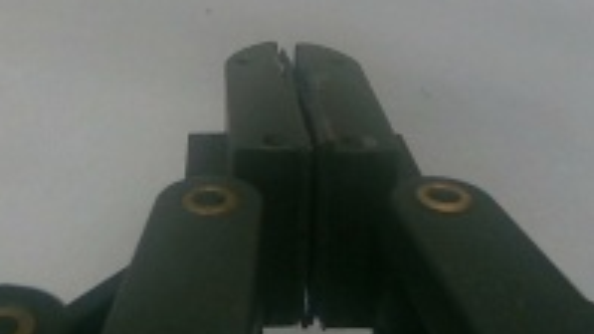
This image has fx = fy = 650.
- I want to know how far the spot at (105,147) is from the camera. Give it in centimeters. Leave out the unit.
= 15.4
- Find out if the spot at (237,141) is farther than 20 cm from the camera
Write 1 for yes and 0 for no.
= 0
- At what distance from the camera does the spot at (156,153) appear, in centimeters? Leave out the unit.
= 15.5
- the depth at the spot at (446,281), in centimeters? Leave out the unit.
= 6.5
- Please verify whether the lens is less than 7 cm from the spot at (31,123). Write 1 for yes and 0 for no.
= 0
